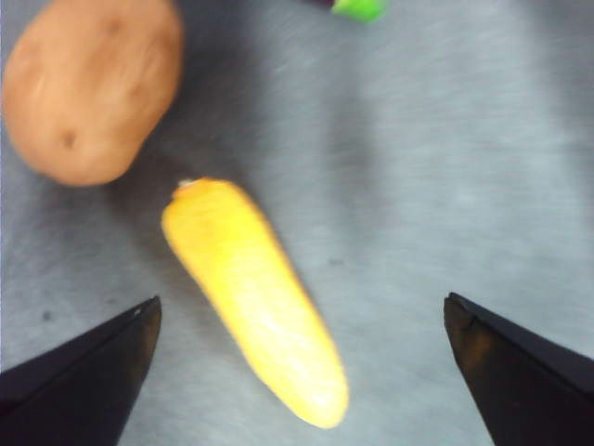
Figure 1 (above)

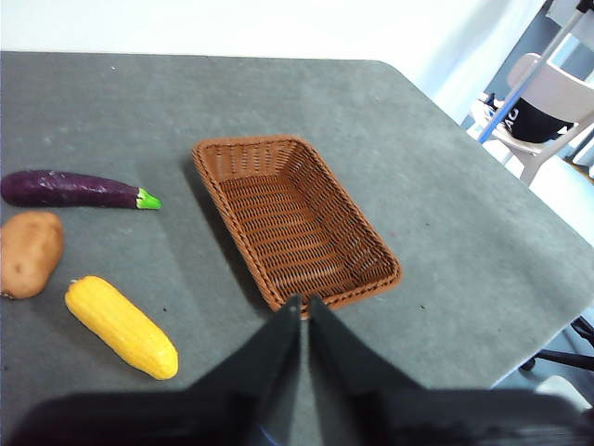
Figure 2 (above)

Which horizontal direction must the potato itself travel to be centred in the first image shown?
right

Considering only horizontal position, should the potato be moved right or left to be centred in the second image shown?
right

